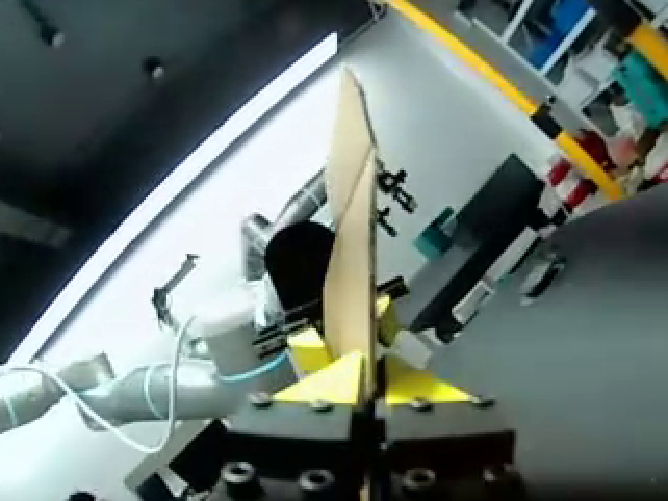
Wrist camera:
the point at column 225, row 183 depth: 3409 millimetres.
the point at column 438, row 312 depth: 1352 millimetres.
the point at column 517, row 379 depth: 457 millimetres.
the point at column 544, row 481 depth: 271 millimetres.
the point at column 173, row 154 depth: 3527 millimetres.
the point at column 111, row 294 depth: 3306 millimetres.
